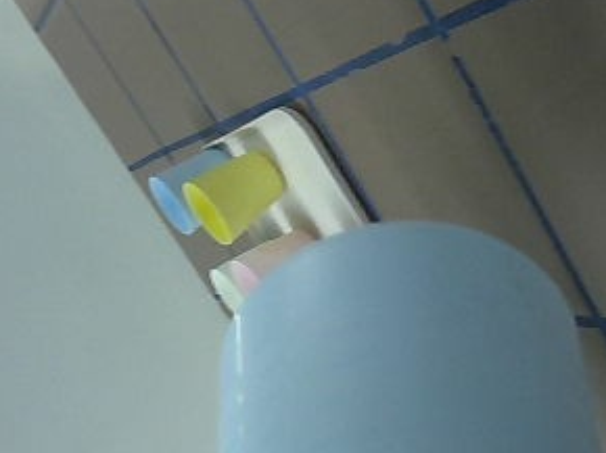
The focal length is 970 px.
The object referred to as the cup at (230, 195) is roughly 99 mm long.
The width of the cup at (230, 195) is 65 mm.
The photo places the cup at (230, 195) at a depth of 983 mm.
